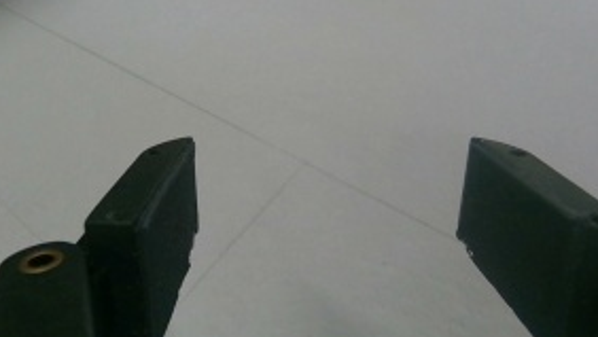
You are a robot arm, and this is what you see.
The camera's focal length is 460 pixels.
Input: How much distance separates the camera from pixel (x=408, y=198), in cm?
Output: 18.3 centimeters
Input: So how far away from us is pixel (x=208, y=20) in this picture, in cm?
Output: 27.5 centimeters
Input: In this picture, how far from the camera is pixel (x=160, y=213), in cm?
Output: 7.8 centimeters
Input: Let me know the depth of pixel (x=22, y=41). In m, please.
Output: 0.289 meters
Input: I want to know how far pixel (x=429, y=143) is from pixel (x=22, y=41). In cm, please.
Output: 26.1 centimeters
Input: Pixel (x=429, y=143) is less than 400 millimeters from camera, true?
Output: yes
